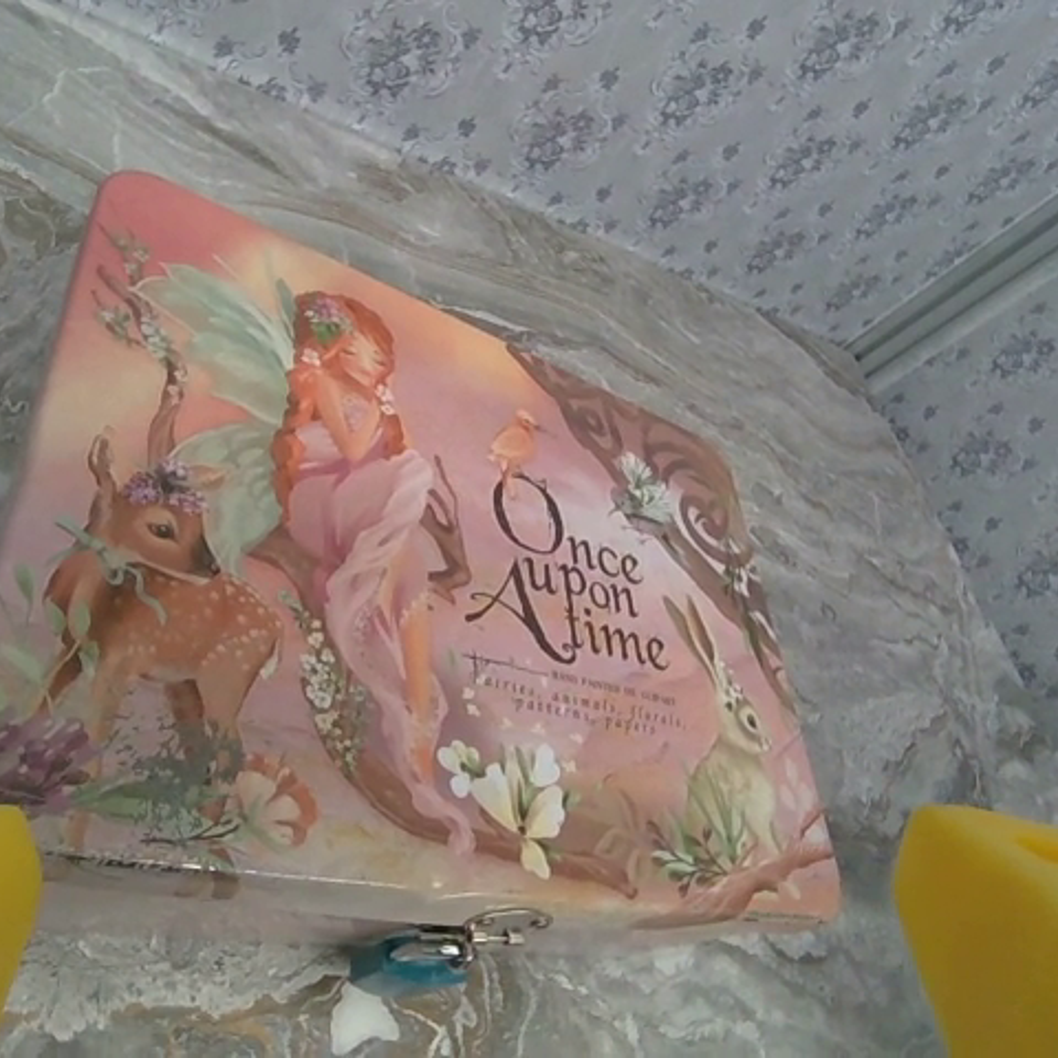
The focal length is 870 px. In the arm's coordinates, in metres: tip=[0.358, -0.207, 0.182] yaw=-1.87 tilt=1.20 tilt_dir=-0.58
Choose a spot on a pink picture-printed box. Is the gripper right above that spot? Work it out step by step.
Pink picture-printed box: at (397, 552)
Going straight down, the gripper lands at: (58, 1035)
Error right in the image ~ 0.033 m
Error up in the image ~ 0.101 m
Image right, in the arm's axes = (cos(yaw), sin(yaw)) = (cos(-1.87), sin(-1.87)) = (-0.295, -0.956)
Image up, in the arm's axes = (-sin(yaw), cos(yaw)) = (0.956, -0.295)
Move = error right * image right + error up * image up = 0.033 * (-0.295, -0.956) + 0.101 * (0.956, -0.295) = (0.087, -0.061) m
Target = tip + move = (0.358, -0.207) + (0.087, -0.061) = (0.445, -0.268) m
Length of the move = sqrt(0.087**2 + (-0.061)**2) = 0.106 m
Lined up (within 0.02 m)? 0.106 >= 0.02, so no
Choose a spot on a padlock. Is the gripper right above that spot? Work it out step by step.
Padlock: at (408, 955)
Going straight down, the gripper lands at: (58, 1035)
Error right in the image ~ 0.067 m
Error up in the image ~ 0.018 m
Image right, in the arm's axes = (cos(yaw), sin(yaw)) = (cos(-1.87), sin(-1.87)) = (-0.295, -0.956)
Image up, in the arm's axes = (-sin(yaw), cos(yaw)) = (0.956, -0.295)
Move = error right * image right + error up * image up = 0.067 * (-0.295, -0.956) + 0.018 * (0.956, -0.295) = (-0.003, -0.069) m
Target = tip + move = (0.358, -0.207) + (-0.003, -0.069) = (0.355, -0.276) m
Length of the move = sqrt((-0.003)**2 + (-0.069)**2) = 0.069 m
Lined up (within 0.02 m)? 0.069 >= 0.02, so no
